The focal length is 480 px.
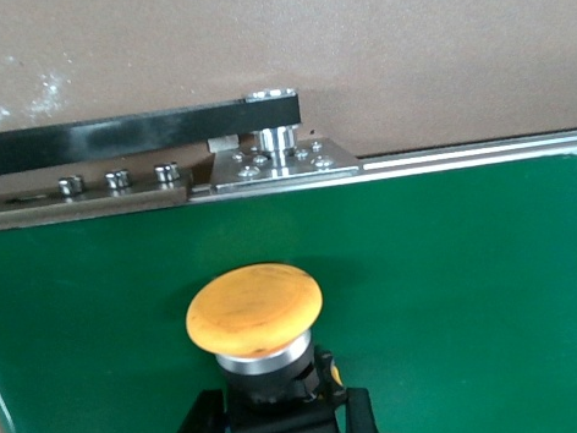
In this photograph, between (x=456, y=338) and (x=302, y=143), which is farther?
(x=302, y=143)

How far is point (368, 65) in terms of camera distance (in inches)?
8.18

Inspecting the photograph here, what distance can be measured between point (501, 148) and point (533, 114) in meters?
0.080

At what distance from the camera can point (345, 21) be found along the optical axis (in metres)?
0.201

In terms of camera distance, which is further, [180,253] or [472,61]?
[472,61]

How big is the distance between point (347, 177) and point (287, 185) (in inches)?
0.74

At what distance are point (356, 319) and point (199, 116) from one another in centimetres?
8.7

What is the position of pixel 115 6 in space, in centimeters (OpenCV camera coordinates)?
(-6.7, -8.1, 18.9)

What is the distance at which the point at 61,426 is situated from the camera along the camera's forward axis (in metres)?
0.164

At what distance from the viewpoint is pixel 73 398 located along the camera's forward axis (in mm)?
161

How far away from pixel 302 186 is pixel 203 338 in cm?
5.3

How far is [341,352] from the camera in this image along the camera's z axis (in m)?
0.165

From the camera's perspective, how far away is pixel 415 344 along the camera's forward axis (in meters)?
0.168

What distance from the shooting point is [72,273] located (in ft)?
0.480

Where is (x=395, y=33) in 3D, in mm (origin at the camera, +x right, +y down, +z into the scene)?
(46, -79, 205)

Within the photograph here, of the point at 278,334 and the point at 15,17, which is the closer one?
the point at 278,334

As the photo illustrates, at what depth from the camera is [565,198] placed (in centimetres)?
15.8

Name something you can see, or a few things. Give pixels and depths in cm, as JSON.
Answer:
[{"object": "conveyor belt", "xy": [504, 306], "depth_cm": 16.8}]
